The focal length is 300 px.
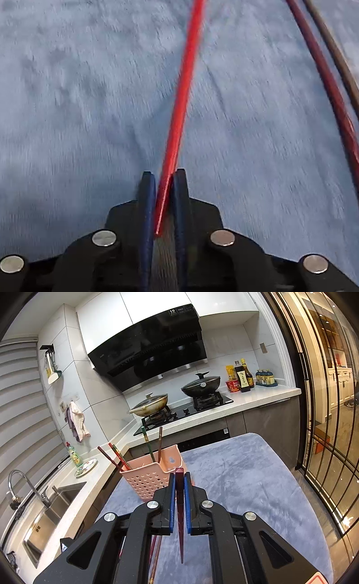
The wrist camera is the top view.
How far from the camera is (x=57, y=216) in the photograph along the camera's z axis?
12.0 cm

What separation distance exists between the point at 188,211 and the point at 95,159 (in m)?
0.055

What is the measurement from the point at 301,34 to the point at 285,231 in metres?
0.132

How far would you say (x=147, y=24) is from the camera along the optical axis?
0.567 feet

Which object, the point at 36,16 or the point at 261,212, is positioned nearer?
the point at 261,212

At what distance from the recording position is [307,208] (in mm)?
134

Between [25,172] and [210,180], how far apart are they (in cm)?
8.5

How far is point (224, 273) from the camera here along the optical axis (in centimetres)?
7.6

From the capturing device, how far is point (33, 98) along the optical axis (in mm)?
143

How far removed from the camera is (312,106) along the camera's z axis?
0.522 ft

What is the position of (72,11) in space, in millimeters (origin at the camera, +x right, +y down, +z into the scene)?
(-70, -86, 173)

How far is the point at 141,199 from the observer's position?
0.343 feet

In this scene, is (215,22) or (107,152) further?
(215,22)

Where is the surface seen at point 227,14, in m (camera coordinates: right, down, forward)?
(0.033, -0.086, 0.185)

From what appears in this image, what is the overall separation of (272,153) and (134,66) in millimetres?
85

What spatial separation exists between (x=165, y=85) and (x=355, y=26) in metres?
0.165

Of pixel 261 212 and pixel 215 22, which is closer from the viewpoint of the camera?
pixel 261 212

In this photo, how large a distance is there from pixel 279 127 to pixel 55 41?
0.136 m

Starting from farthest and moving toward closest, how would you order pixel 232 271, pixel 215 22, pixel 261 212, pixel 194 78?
1. pixel 215 22
2. pixel 194 78
3. pixel 261 212
4. pixel 232 271

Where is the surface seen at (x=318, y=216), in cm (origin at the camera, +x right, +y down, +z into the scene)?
(6.7, 3.6, 13.2)

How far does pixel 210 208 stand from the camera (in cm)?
10.3

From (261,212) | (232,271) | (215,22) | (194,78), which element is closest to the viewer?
(232,271)

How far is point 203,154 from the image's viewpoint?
14.1cm
